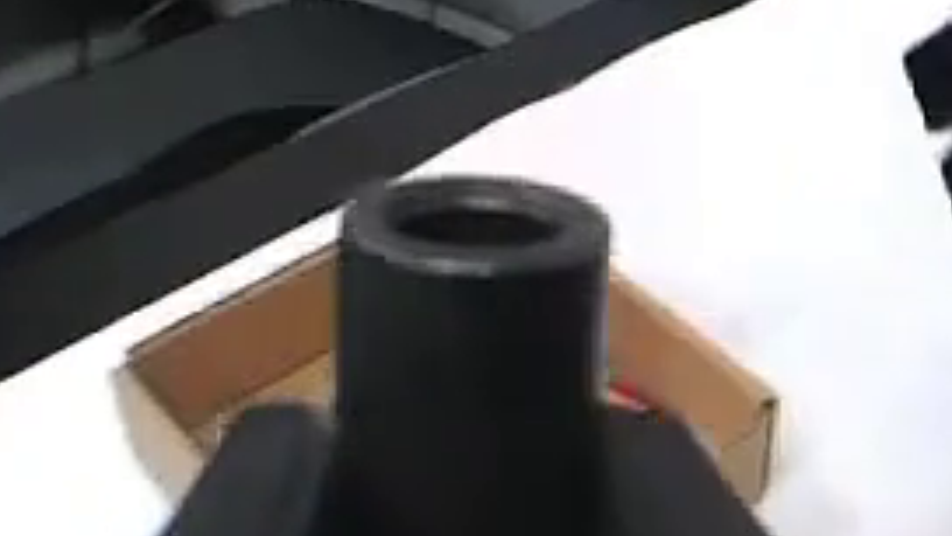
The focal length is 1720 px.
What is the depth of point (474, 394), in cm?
10.6
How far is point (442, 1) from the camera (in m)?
1.271
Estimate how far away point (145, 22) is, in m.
2.087
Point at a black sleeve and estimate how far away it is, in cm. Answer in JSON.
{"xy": [470, 446], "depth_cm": 10.6}
